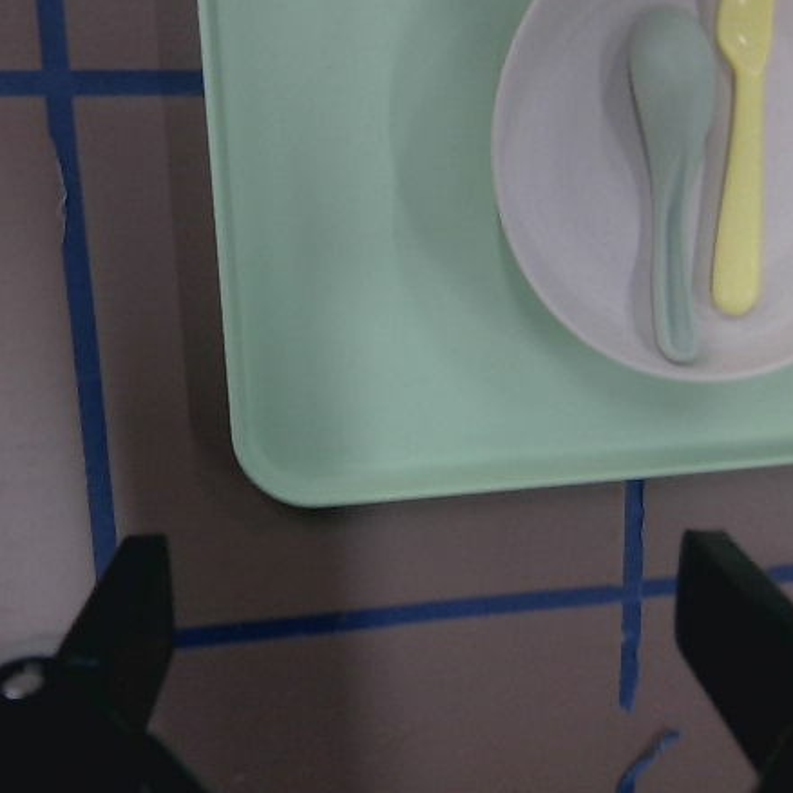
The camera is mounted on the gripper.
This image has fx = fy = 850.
**What's the along-axis gap between the gripper tips and the yellow fork? Use a full sentence.**
To be level with the yellow fork, the gripper must still advance 22.9 cm.

**In tool terms, how much left/right and up/down until the tool tip points at the yellow fork? Use a full sentence.**
For a straight-on approach to the yellow fork, shift the end effector 14.4 cm right and 13.8 cm up.

